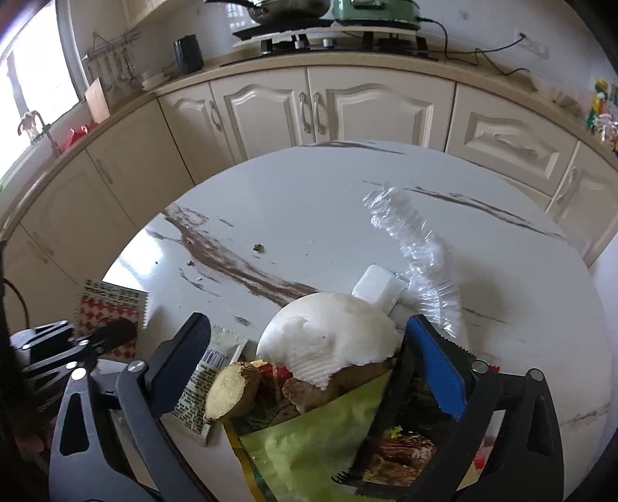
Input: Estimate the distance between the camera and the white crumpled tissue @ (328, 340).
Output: 9.0 cm
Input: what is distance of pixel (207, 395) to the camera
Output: 11.1 cm
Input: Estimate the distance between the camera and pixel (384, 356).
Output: 8.8 cm
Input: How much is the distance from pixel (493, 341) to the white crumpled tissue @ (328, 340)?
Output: 12.5 cm
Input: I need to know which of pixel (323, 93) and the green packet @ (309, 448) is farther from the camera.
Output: pixel (323, 93)
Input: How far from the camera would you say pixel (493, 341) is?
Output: 11.6 cm
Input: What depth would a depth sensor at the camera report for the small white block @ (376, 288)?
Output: 13.6 cm
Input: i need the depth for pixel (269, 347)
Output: 10.3 cm
